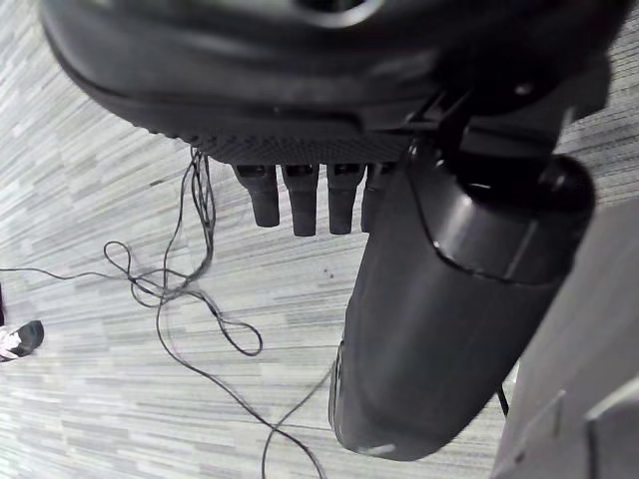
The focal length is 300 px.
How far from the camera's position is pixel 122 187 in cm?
90.7

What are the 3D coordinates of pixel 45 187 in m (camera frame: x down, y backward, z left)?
(-0.235, -1.108, 1.056)

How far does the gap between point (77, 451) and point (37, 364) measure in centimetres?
42.3

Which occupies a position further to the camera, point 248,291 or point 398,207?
point 248,291

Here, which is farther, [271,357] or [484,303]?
[271,357]

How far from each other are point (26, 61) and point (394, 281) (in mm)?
1642

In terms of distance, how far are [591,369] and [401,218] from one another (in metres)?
0.161

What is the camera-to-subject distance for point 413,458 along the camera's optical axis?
0.115m

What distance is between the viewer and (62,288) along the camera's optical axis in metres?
1.149

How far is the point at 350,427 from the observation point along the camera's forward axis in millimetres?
121

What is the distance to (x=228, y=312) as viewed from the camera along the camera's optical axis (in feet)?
2.559

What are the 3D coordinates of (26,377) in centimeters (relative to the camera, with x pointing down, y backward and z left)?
(60.3, -141.5, 145.3)

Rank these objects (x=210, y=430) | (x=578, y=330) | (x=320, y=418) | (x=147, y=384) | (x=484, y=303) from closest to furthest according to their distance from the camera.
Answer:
(x=484, y=303), (x=578, y=330), (x=320, y=418), (x=210, y=430), (x=147, y=384)

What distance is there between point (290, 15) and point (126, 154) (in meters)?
1.061

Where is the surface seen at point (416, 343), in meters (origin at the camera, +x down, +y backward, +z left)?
(0.021, -0.068, -0.019)

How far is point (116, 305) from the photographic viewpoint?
100.4 cm

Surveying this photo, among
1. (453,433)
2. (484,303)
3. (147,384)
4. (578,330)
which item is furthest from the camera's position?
(147,384)

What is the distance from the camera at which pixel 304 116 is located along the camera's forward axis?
0.163 ft

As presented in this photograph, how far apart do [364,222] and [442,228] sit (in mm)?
78

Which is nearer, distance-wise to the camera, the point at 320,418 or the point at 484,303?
the point at 484,303

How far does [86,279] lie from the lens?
3.493 feet

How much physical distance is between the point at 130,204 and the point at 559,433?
3.488 feet

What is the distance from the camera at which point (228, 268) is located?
0.761 metres
